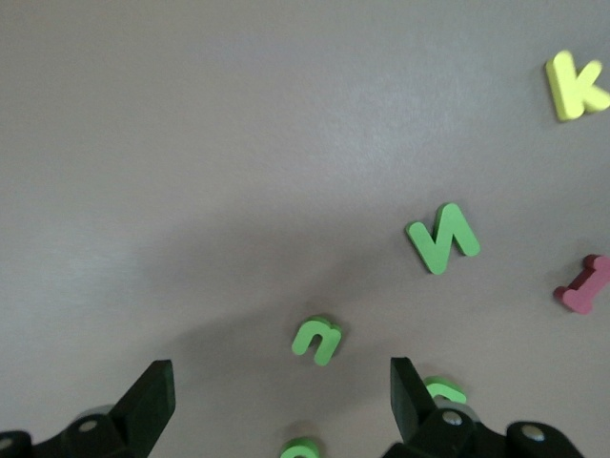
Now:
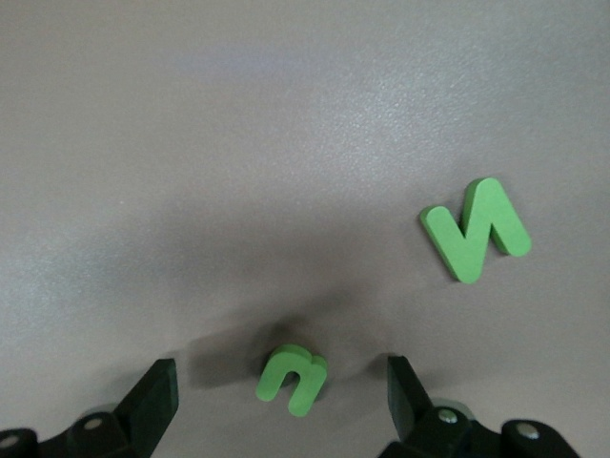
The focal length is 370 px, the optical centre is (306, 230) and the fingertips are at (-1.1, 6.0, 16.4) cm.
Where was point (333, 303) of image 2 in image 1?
[345, 288]
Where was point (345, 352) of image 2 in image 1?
[354, 321]
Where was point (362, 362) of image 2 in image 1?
[366, 329]
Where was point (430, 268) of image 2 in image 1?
[412, 263]
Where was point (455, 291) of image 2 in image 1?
[429, 280]
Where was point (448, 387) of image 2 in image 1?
[425, 347]
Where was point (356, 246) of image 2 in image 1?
[362, 248]
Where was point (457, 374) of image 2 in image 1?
[430, 338]
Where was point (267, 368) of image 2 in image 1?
[300, 332]
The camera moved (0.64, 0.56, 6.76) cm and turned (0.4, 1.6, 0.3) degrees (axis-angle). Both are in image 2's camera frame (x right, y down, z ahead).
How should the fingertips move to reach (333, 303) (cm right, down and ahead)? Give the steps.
In image 1: (345, 288)
Lens distortion: small
Without the rotation = (345, 288) rotated by (-0.4, -1.6, -0.3) degrees = (335, 290)
Disparity in y = 290 − 303 = -13 px
Pixels from centre = 290 − 230 = 60 px
Depth = (focal length × move down − pixels from centre × move ahead) / disparity = (370 × 0.56 − 60 × 6.76) / (-13) = (207.2 − 405.6) / (-13) = -198.4 / (-13) = 15.3 cm
Right of the camera = (x − centre x) × depth / focal length = (333 − 306) × 15.3 / 370 = 1.1 cm
Down from the camera = (y − centre y) × depth / focal length = (303 − 230) × 15.3 / 370 = 3.0 cm
Offset = (right, down, depth) − fingertips = (1.1, 3.0, 15.3) − (-1.1, 6.0, 16.4) = (2.2, -3.0, -1.1) cm
Between the fingers? no
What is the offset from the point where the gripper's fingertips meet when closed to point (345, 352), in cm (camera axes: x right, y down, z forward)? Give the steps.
In image 1: (354, 321)
Lens distortion: small
Without the rotation = (354, 321) rotated by (-0.4, -1.6, -0.3) degrees = (344, 323)
Disparity in y = 323 − 352 = -29 px
Pixels from centre = 323 − 230 = 93 px
Depth = (focal length × move down − pixels from centre × move ahead) / disparity = (370 × 0.56 − 93 × 6.76) / (-29) = (207.2 − 628.68) / (-29) = -421.48 / (-29) = 14.5 cm
Right of the camera = (x − centre x) × depth / focal length = (345 − 306) × 14.5 / 370 = 1.5 cm
Down from the camera = (y − centre y) × depth / focal length = (352 − 230) × 14.5 / 370 = 4.8 cm
Offset = (right, down, depth) − fingertips = (1.5, 4.8, 14.5) − (-1.1, 6.0, 16.4) = (2.6, -1.2, -1.9) cm
Between the fingers? maybe
